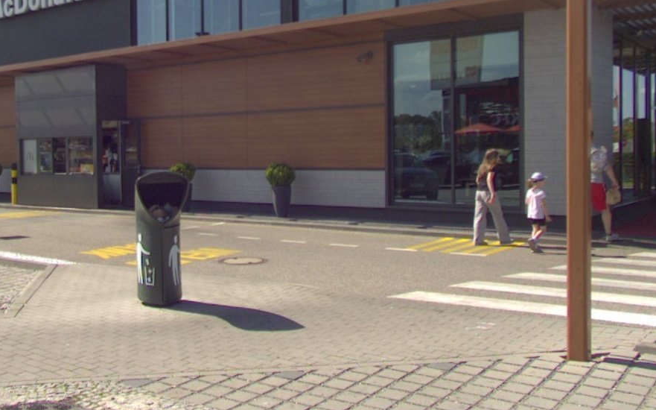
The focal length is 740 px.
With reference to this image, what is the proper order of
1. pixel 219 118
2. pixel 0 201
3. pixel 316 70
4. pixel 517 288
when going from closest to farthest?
pixel 517 288, pixel 316 70, pixel 219 118, pixel 0 201

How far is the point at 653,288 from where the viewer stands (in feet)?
29.6

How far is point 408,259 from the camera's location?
11.1m

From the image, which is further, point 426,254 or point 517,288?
point 426,254

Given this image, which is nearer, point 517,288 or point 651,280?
point 517,288

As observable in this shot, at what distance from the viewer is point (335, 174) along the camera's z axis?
54.4 ft

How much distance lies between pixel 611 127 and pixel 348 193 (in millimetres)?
5105

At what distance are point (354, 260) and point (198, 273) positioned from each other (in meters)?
2.51

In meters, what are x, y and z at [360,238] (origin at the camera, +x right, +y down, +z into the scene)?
(0.56, 0.58, 13.90)

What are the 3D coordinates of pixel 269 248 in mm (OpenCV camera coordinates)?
(-1002, 714, 12562)

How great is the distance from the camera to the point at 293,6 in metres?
16.8

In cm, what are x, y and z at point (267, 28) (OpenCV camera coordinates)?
(-125, -354, 1525)

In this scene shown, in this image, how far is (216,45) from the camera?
55.1 ft

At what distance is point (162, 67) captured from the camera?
19.0m

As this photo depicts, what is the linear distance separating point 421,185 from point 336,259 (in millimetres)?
14093

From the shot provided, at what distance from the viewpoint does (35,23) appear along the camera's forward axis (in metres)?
21.6

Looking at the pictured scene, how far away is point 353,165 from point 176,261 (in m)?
9.21

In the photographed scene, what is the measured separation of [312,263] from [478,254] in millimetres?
2544

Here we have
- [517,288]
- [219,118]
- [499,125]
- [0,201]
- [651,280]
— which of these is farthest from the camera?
[499,125]

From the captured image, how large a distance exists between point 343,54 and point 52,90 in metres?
8.74

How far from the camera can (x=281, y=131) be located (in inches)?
675

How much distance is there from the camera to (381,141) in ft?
52.3

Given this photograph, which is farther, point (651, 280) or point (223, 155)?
point (223, 155)
